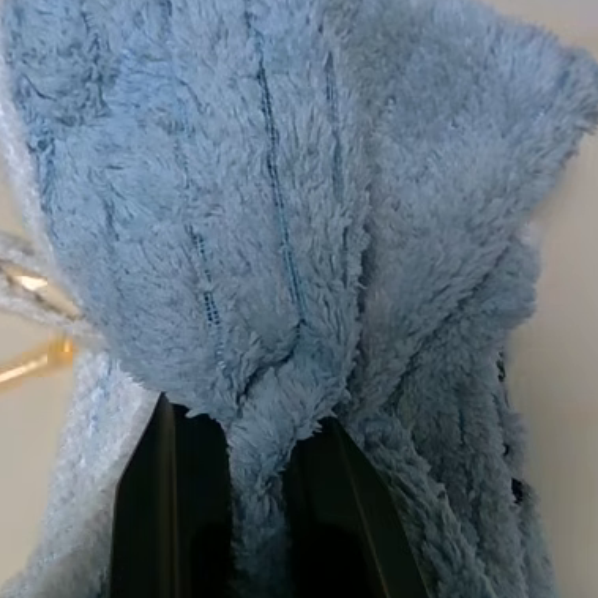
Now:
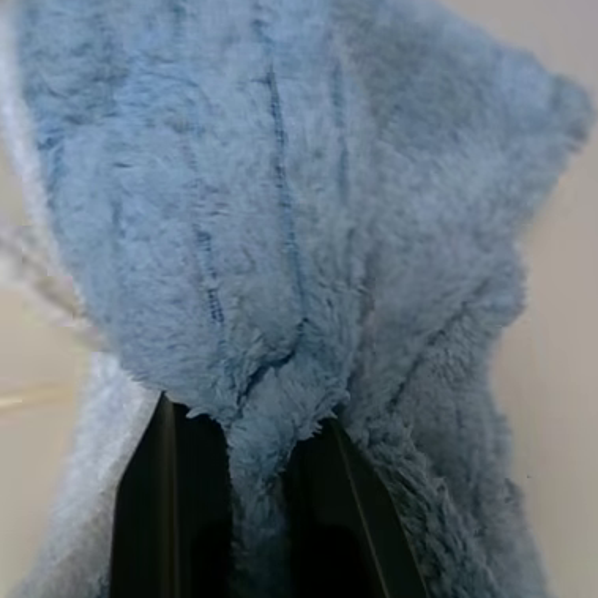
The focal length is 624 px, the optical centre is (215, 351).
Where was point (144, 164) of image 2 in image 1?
moved
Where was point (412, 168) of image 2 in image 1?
moved
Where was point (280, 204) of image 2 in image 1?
moved
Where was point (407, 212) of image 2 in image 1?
moved
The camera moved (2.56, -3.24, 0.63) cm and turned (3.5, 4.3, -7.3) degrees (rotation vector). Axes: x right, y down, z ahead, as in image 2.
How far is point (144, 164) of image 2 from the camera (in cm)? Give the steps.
Same point in image 1: it moved, so can't triangulate
Depth ≈ 11.8 cm
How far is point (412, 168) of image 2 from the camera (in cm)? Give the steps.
Same point in image 1: it moved, so can't triangulate
Depth ≈ 12.9 cm
